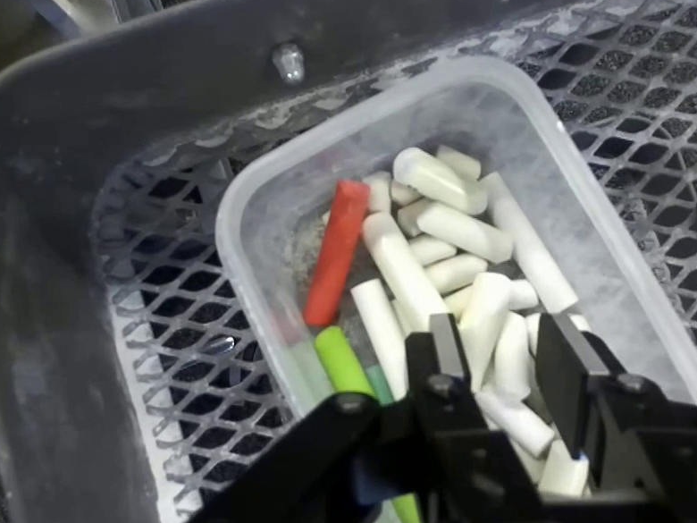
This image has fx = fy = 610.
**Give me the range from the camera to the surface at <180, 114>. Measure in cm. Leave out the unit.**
18.9

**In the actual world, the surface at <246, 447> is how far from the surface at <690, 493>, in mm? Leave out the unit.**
136

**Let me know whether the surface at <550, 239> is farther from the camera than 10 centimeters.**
Yes.

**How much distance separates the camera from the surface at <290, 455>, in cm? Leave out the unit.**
10.4

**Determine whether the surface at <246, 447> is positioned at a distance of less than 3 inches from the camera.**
No.

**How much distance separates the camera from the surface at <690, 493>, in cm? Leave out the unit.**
8.4

